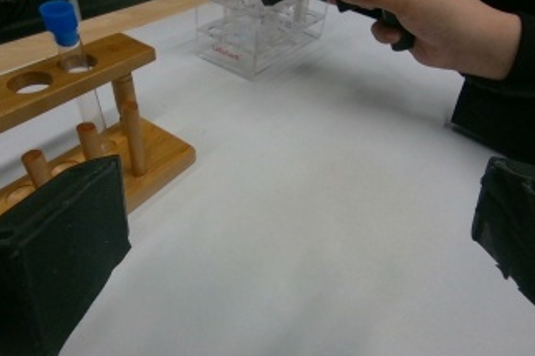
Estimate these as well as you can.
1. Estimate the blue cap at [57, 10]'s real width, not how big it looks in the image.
1.5 cm
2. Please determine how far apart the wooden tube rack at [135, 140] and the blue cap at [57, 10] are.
8.2 cm
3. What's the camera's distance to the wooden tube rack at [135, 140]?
22.8 cm
